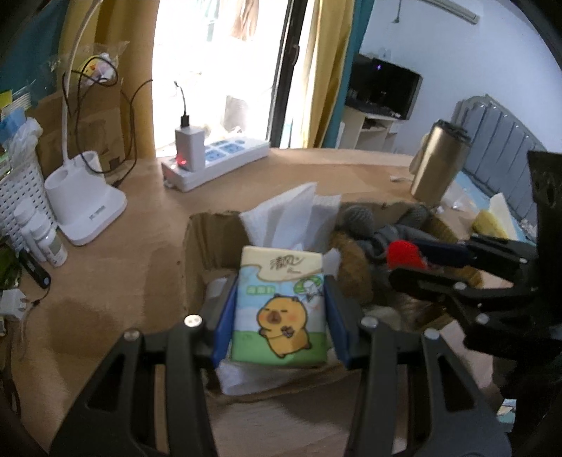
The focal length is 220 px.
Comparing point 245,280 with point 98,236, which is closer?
point 245,280

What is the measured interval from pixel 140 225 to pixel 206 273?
120 millimetres

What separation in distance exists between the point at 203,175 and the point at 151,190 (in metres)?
0.084

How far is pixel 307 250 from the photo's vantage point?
7.50 inches

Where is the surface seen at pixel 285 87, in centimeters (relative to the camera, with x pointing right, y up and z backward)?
(3.5, 78.1, -101.9)

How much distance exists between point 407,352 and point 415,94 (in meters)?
1.956

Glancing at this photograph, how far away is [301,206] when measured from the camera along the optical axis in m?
0.164

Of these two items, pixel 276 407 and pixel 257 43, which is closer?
pixel 276 407

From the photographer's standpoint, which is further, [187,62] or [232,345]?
[187,62]

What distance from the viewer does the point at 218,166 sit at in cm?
30.4

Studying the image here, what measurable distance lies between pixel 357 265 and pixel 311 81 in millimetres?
872

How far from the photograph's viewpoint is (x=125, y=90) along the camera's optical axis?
27.6cm

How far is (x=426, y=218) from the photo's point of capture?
21.8cm

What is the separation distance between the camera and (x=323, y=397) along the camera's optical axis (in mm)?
125

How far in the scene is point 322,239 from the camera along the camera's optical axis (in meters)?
0.196

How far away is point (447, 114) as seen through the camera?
4.346 feet

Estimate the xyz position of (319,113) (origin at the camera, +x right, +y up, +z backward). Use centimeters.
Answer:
(17.9, 51.7, -86.8)

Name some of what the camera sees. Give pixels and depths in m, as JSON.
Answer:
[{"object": "tissue pack", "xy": [281, 309], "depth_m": 0.097}]
